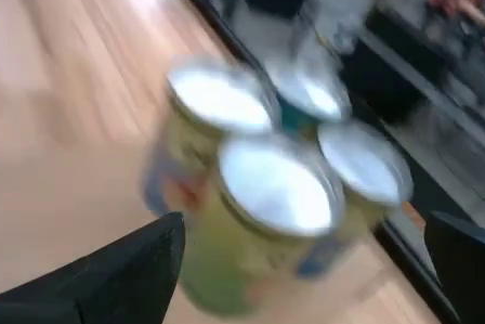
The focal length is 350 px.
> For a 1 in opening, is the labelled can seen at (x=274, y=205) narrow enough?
No
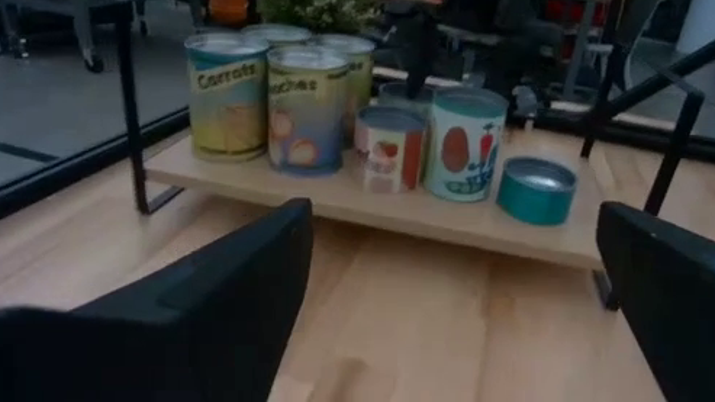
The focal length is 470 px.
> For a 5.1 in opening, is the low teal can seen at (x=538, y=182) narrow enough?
Yes
